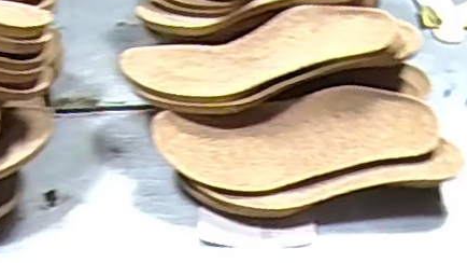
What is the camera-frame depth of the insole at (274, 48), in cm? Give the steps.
Edges: (134, 85), (396, 19)
Physical span parallel to the image plane ≈ 24.3 cm
Span in the image = √((396 - 134)² + (85 - 19)²) = 270 px
Focal length ≈ 650 px
Depth = focal length × physical span / span in the image = 650 × 24.3 / 270 = 58.5 cm
